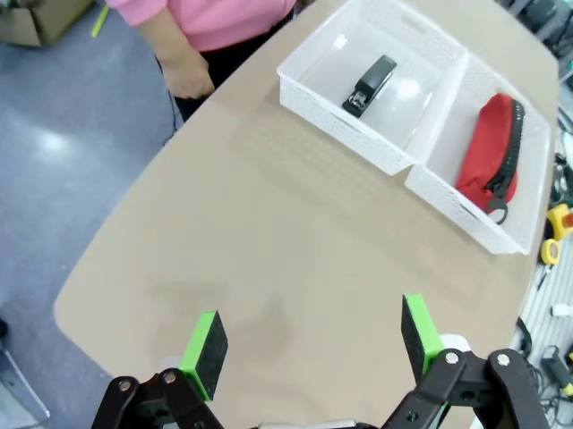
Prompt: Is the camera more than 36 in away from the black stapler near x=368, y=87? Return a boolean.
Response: false

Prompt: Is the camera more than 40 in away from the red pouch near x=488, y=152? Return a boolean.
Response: false

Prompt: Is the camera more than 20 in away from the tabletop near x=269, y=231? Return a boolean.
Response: false

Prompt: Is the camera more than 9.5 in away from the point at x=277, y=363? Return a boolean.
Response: true

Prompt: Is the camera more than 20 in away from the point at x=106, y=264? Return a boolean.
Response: false

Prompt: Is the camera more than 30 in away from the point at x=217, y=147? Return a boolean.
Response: false

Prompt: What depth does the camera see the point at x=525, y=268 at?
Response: 18 in

